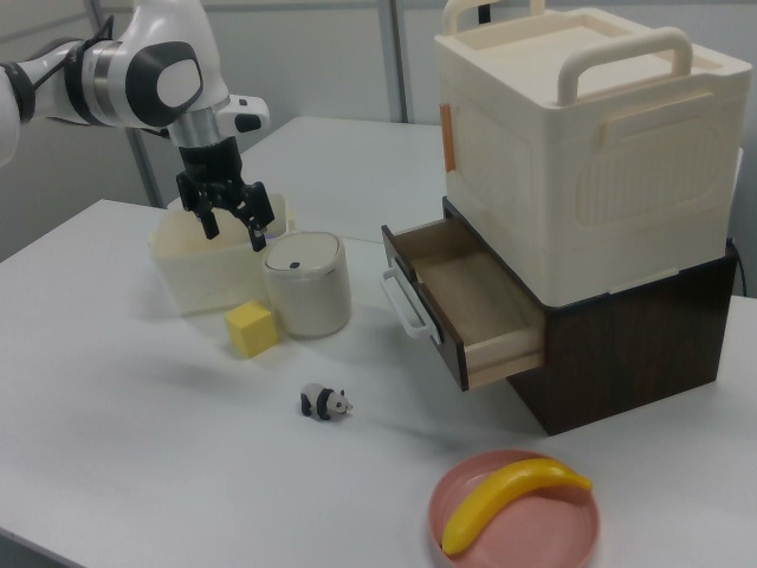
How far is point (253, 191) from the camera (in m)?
0.95
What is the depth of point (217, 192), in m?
0.98
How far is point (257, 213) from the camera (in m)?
0.96
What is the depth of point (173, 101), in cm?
80.7
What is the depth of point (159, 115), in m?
0.80
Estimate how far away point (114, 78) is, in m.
0.78
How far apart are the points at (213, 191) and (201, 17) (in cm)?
23.2
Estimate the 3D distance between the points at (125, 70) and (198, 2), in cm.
14.1
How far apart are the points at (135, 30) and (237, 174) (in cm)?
22.5
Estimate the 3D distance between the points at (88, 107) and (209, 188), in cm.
21.2
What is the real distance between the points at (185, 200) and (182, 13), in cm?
28.6
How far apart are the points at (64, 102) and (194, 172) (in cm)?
18.0
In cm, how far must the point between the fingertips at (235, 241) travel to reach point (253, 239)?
5.5
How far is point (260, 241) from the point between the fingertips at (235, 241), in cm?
5.9
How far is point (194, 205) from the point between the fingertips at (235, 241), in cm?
8.0
